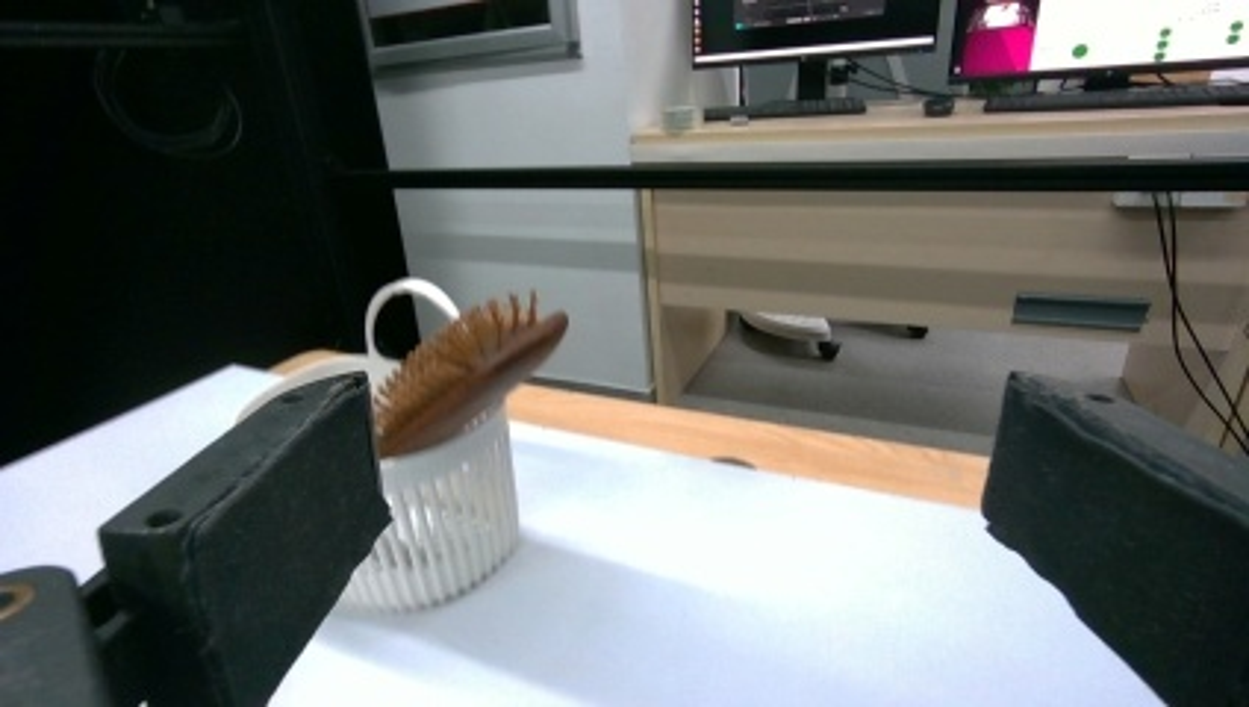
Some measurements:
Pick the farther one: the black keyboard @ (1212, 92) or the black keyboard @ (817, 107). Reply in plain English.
The black keyboard @ (817, 107) lies farther out.
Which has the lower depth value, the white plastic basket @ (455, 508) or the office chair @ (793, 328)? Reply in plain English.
The nearer one is the white plastic basket.
